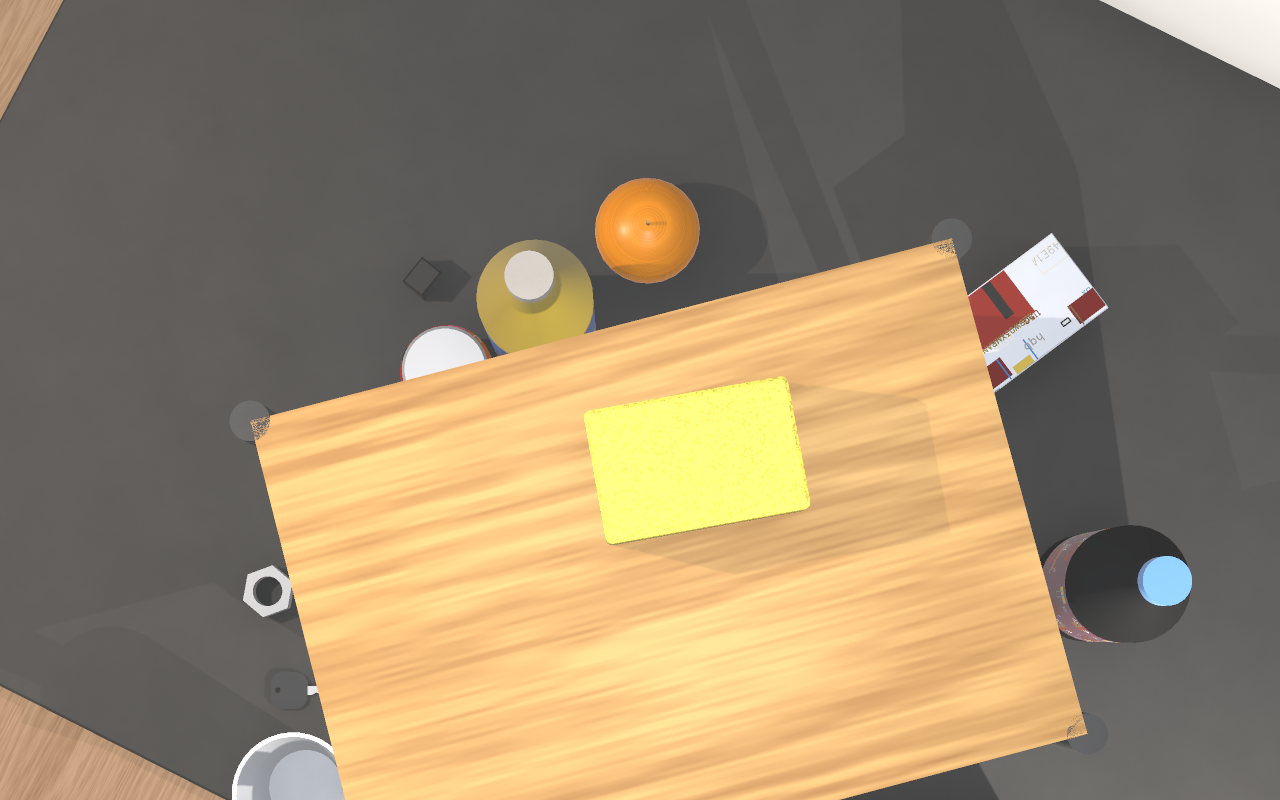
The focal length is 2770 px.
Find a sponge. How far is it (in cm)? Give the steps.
Pixel: (697, 460)
Endpoints: (595, 478), (798, 442)
Span in pixels = √((798 - 595)² + (478 - 442)²) = 206 px
Actual span ≈ 10.6 cm
Distance from the camera = focal length × actual span / span in pixels = 2770 × 10.6 / 206 = 142.5 cm
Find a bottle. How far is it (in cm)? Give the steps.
Pixel: (534, 296)
Endpoints: (477, 307), (589, 278)
Span in pixels = √((589 - 477)² + (307 - 278)²) = 116 px
Actual span ≈ 7.5 cm
Distance from the camera = focal length × actual span / span in pixels = 2770 × 7.5 / 116 = 179.1 cm
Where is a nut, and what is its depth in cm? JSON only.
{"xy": [252, 587], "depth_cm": 195.5}
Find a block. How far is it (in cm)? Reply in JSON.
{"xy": [423, 278], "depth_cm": 196.5}
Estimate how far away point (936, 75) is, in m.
2.006
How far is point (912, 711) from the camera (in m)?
1.450
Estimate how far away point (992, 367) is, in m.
1.911
